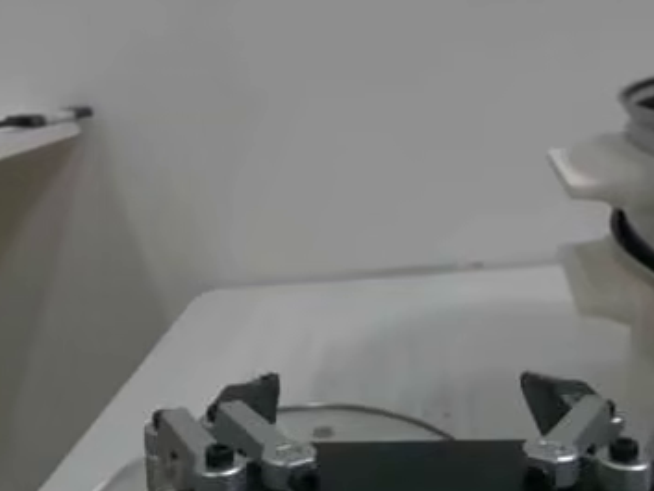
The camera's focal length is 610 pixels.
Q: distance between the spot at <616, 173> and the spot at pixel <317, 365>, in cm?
33.2 cm.
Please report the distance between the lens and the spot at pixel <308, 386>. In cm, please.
51.4 cm.
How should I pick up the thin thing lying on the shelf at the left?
Pinch it gently around its middle
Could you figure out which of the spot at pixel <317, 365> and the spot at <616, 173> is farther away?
The spot at pixel <317, 365>.
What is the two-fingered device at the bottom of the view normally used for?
Gripping and picking up objects
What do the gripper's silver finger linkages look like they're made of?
Metal
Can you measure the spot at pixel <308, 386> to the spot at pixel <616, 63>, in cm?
43.9 cm.
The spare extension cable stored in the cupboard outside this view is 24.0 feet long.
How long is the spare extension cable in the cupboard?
24.0 feet
